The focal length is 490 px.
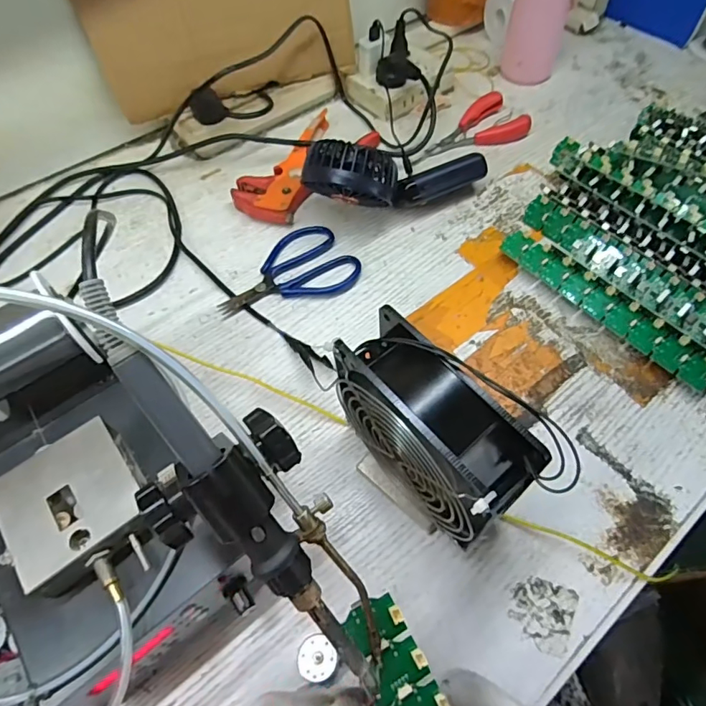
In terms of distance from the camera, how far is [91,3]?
0.440 meters

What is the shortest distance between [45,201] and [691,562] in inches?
57.11

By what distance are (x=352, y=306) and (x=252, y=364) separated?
9.8cm

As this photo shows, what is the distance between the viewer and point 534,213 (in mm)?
458

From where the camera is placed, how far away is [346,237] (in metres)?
0.471

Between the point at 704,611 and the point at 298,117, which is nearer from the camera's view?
the point at 298,117

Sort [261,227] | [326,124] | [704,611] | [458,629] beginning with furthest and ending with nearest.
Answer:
[704,611]
[326,124]
[261,227]
[458,629]

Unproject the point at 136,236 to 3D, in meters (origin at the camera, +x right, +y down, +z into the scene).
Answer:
(-0.210, -0.114, 0.483)

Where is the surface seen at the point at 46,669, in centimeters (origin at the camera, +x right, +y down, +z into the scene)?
(-14.6, 15.0, 24.7)

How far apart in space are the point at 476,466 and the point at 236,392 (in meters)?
0.210

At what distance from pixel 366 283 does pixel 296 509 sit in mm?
265

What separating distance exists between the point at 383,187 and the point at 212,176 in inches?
8.01

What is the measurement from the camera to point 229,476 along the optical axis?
7.88 inches

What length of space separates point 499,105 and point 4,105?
1.651ft

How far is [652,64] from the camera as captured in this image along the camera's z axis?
586 millimetres

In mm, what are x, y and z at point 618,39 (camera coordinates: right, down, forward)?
(347, -411, 617)

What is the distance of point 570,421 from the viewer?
36.6cm

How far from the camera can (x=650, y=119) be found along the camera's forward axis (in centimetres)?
45.1

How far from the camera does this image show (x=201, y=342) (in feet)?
1.367

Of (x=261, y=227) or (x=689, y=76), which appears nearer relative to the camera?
(x=261, y=227)

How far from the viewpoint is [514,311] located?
0.419 m

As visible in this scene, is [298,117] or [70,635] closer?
[70,635]

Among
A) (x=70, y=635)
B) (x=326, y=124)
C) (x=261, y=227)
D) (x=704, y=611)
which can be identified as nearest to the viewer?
(x=70, y=635)
